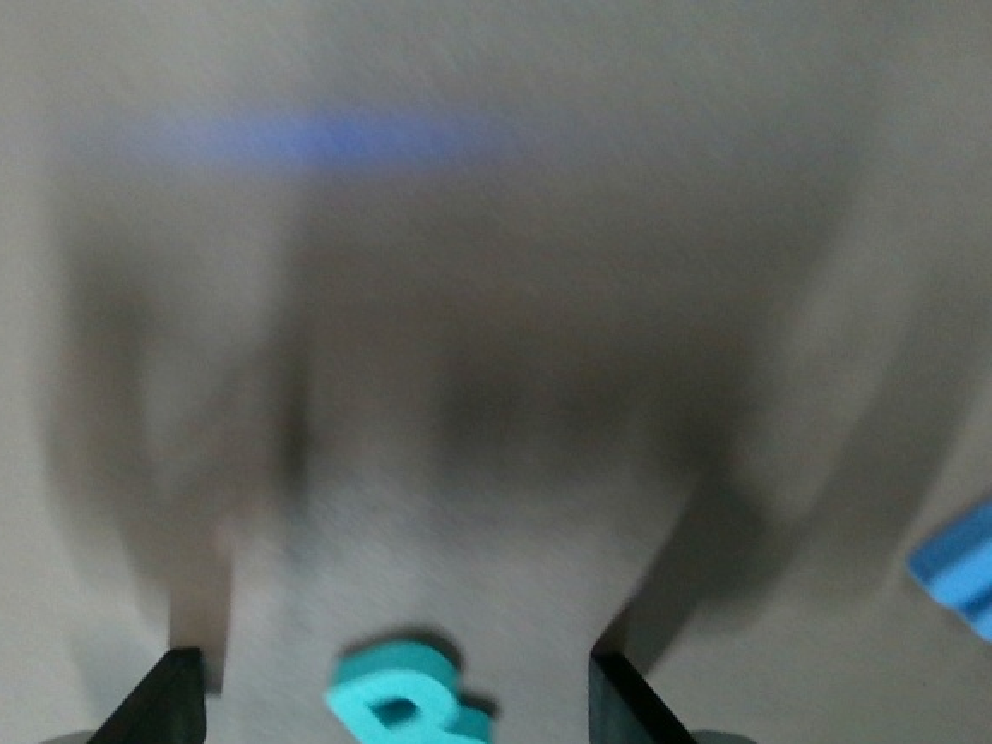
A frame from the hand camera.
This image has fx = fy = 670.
The gap from the gripper tips to the small blue foam letter located at (393, 693) is around 36mm.
